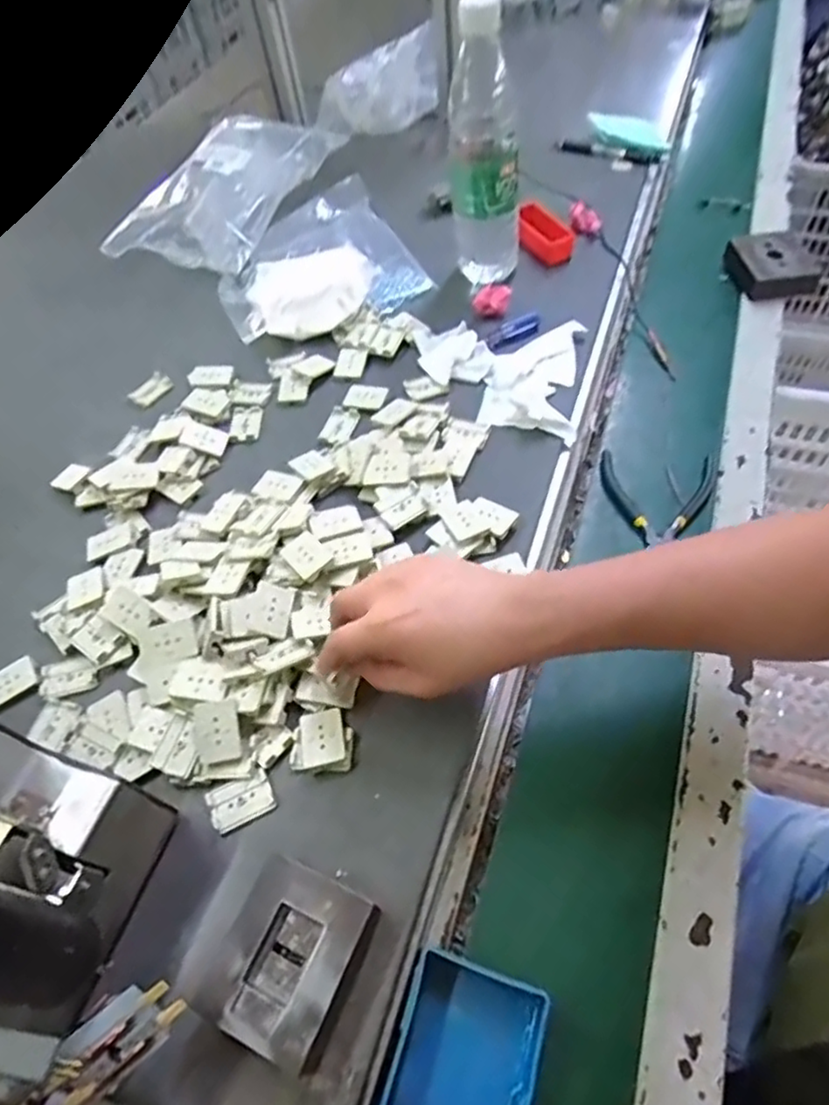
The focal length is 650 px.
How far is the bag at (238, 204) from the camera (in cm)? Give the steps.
Edges: (101, 249), (345, 137)
Physical span ≈ 31.4 cm
Span in pixels = √((345 - 101)² + (249 - 137)²) = 268 px
Distance from the camera = focal length × physical span / span in pixels = 650 × 31.4 / 268 = 76.2 cm
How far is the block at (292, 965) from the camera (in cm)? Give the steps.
Edges: (334, 879), (235, 1041)
Physical span ≈ 10.0 cm
Span in pixels = √((334 - 235)² + (1041 - 879)²) = 190 px
Distance from the camera = focal length × physical span / span in pixels = 650 × 10.0 / 190 = 34.2 cm
